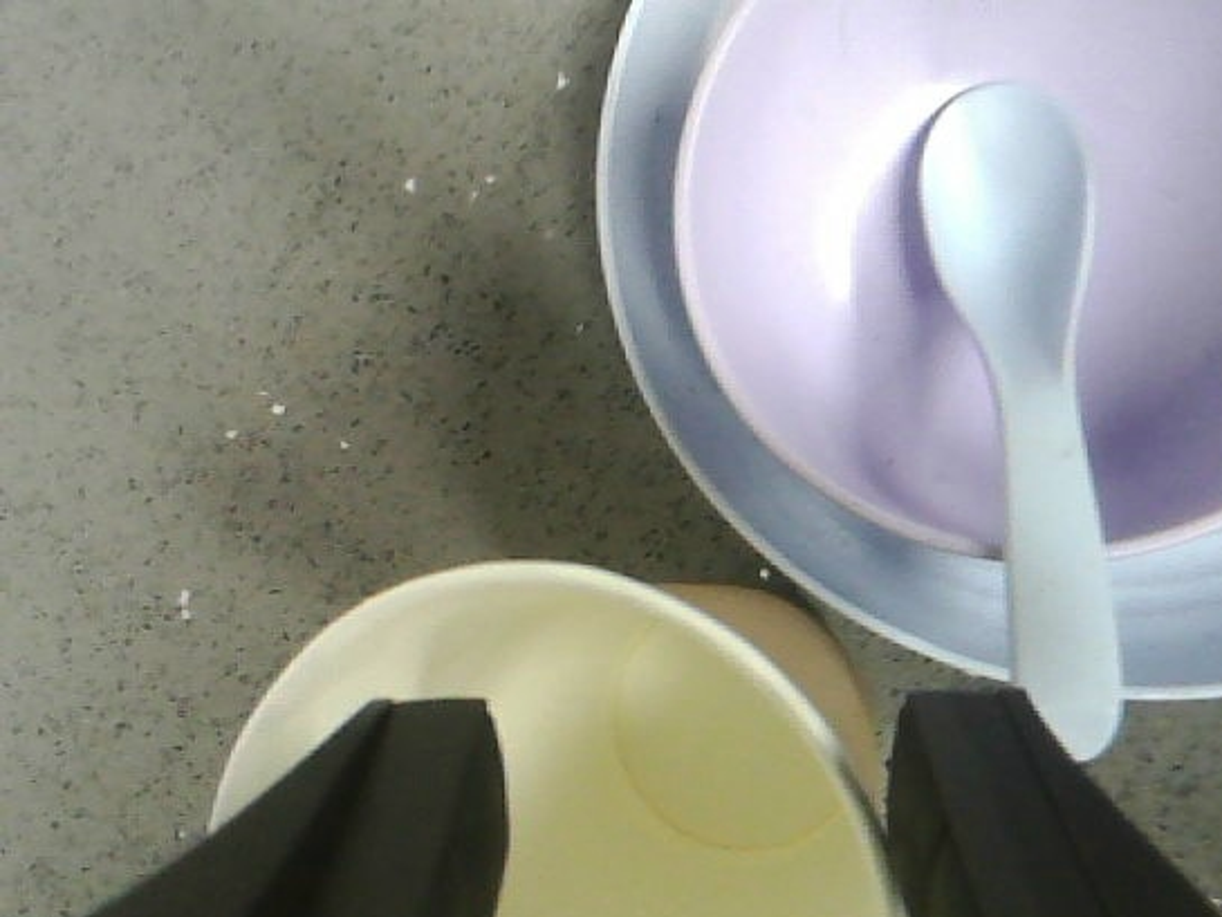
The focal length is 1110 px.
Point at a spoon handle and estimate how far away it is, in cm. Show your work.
Pixel: (1059, 581)
Endpoints: (1007, 570), (1103, 562)
Apparent size = √((1103 - 1007)² + (570 - 562)²) = 96 px
Physical size ≈ 1.6 cm
Distance = focal length · physical size / apparent size = 1110 · 1.6 / 96 = 18.5 cm
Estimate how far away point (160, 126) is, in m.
0.308
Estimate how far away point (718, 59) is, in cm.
21.2
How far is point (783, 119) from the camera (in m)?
0.235
